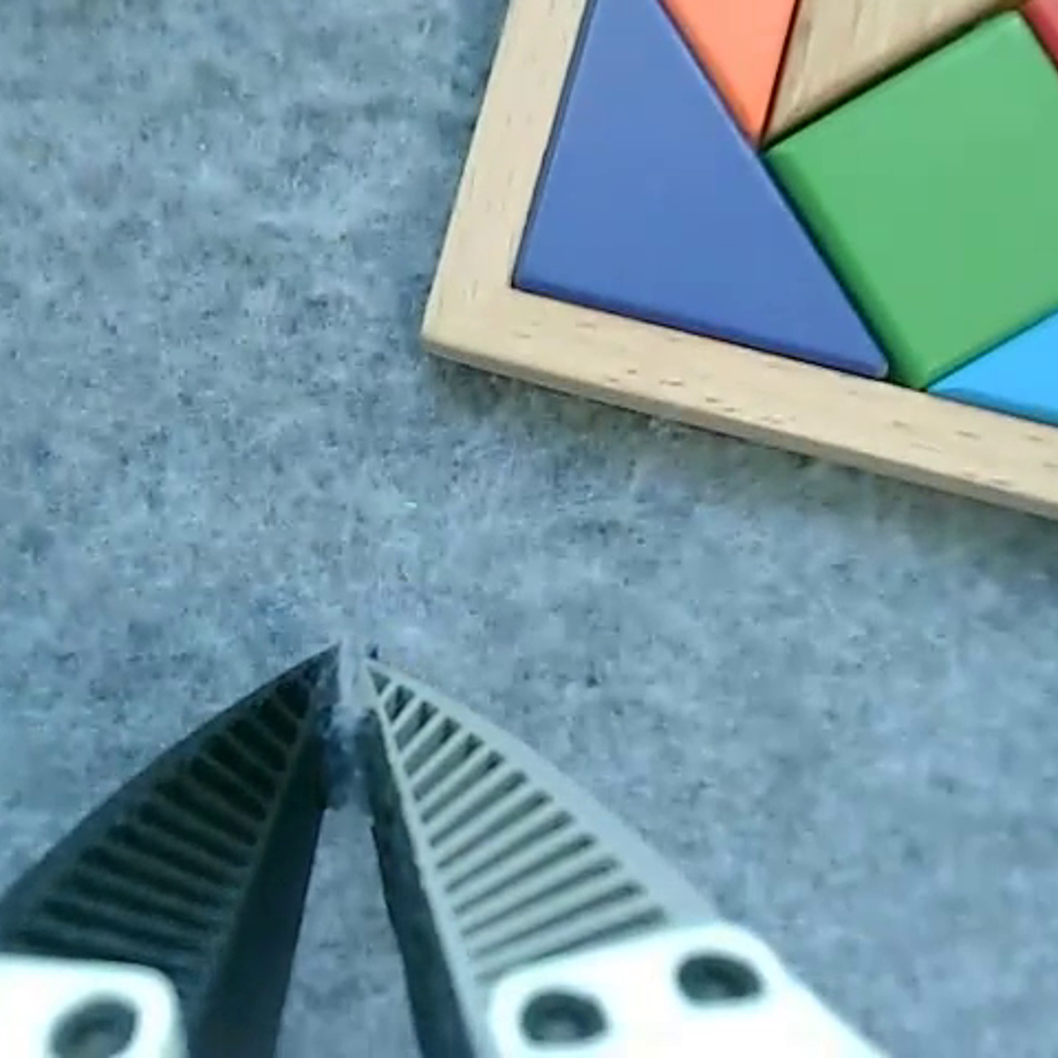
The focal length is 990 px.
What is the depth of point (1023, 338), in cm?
12.3
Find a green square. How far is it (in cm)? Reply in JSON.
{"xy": [951, 188], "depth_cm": 12.5}
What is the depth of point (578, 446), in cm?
13.4
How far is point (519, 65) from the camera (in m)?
0.131
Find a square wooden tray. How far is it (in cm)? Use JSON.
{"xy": [763, 397], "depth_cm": 12.5}
